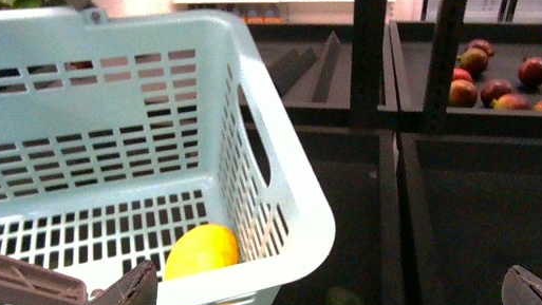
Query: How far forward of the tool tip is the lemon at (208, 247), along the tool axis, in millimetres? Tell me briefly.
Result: 218 millimetres ahead.
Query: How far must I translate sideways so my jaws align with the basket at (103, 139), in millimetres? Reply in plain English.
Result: 210 millimetres to the left to line up with the basket at (103, 139).
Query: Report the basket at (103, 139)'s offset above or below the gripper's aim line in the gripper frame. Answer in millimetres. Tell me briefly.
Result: Move the gripper 108 millimetres down.
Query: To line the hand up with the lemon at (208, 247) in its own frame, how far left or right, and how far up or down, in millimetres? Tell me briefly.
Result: You'd move 86 millimetres to the left and 165 millimetres down.
